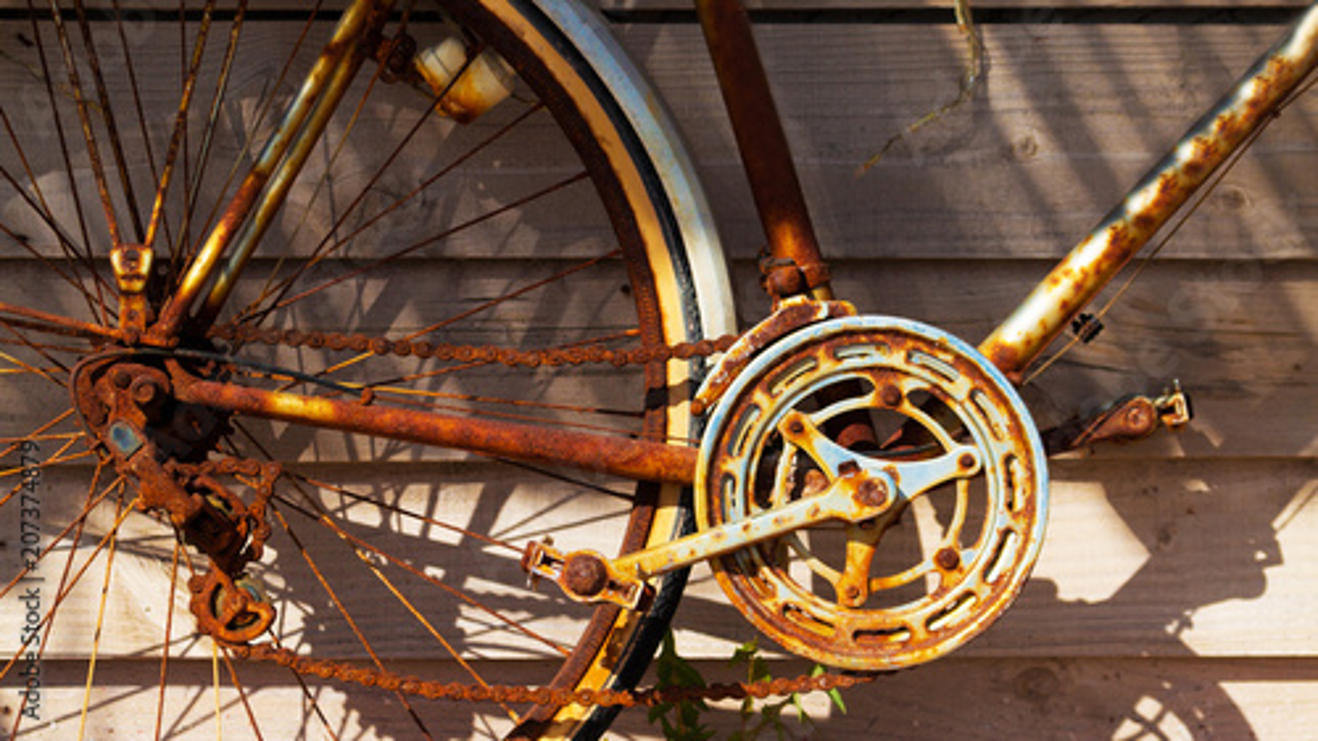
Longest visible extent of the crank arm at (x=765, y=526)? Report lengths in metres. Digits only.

0.266

